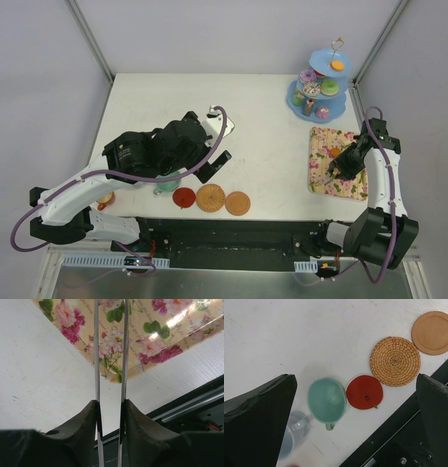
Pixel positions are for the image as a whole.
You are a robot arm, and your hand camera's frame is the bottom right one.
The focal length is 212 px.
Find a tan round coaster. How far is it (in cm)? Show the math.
Pixel: (434, 332)
Edges: (434, 311), (434, 354)
Apparent size = 354 − 311 = 43 px
Physical size ≈ 9.0 cm
Distance = focal length × physical size / apparent size = 212 × 9.0 / 43 = 44.4 cm
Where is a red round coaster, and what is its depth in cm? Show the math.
Pixel: (364, 392)
Edges: (364, 375), (364, 410)
Apparent size = 410 − 375 = 35 px
Physical size ≈ 7.9 cm
Distance = focal length × physical size / apparent size = 212 × 7.9 / 35 = 47.9 cm
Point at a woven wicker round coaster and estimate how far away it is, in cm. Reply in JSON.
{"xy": [395, 361], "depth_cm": 45.4}
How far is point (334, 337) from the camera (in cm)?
49.2
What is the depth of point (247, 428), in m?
0.09
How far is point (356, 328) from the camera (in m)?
0.48
